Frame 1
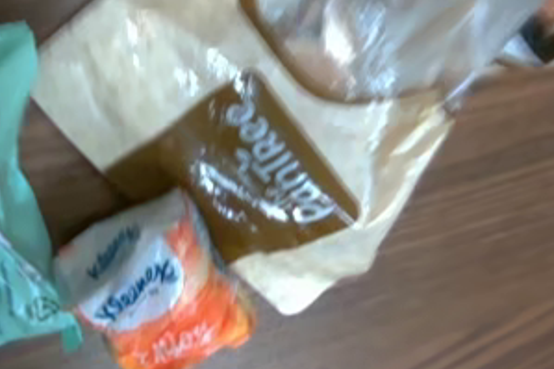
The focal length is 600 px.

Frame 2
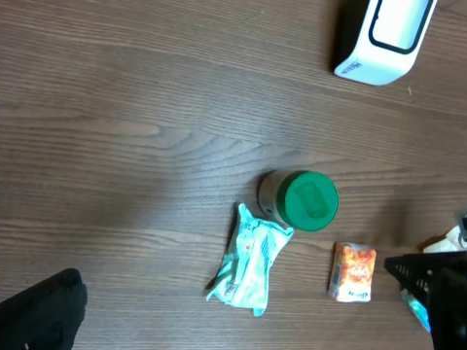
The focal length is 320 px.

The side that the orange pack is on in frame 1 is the left.
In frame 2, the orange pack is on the right.
